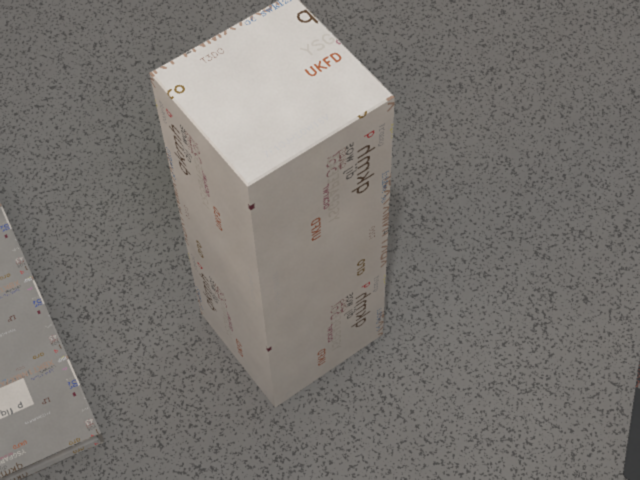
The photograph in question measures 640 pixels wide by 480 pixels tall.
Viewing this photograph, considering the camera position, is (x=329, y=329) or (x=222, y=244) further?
(x=329, y=329)

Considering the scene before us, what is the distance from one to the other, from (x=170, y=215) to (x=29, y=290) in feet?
0.28

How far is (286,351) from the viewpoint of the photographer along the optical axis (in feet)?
1.88

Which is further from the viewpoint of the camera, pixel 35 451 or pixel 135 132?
pixel 135 132

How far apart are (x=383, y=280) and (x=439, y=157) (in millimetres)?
130

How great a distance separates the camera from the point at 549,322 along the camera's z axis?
24.99 inches

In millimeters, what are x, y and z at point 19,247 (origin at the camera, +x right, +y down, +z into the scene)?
(-158, 4, 653)

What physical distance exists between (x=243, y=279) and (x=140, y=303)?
135 mm

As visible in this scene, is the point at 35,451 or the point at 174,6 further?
the point at 174,6

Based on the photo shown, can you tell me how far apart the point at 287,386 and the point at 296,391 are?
13 millimetres

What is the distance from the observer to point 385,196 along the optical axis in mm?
522

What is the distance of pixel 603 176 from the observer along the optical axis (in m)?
0.68

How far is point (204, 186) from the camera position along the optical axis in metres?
0.50

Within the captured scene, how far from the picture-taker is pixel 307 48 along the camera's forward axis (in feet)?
1.57

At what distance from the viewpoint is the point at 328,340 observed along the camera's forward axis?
594 millimetres

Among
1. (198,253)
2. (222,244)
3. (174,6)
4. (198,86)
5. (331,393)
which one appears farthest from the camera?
(174,6)

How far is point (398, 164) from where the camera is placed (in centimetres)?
68.8

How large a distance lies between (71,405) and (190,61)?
208mm

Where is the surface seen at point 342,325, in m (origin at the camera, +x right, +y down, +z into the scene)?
(0.011, 0.041, 0.591)

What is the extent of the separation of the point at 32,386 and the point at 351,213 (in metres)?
0.20

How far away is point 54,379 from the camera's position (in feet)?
2.00

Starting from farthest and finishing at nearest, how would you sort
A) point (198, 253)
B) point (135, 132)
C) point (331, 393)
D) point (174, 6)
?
point (174, 6) > point (135, 132) > point (331, 393) > point (198, 253)

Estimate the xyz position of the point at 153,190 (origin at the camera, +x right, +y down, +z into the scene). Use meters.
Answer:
(-0.092, -0.027, 0.683)
